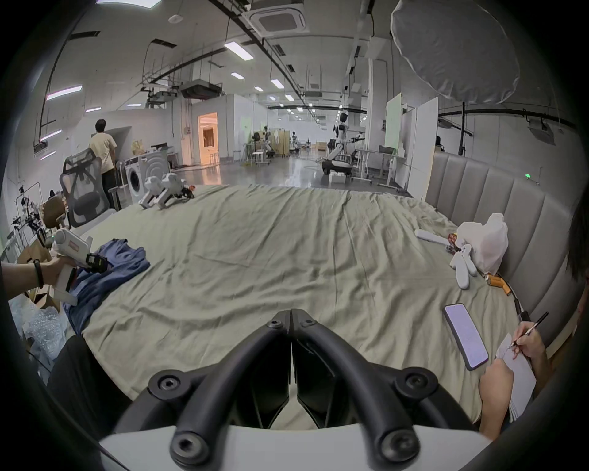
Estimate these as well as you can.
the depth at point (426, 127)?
~190.4 centimeters
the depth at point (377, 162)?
~469.4 centimeters
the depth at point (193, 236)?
~50.9 centimeters
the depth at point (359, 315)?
~28.9 centimeters
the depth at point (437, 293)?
~31.2 centimeters
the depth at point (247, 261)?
~41.9 centimeters
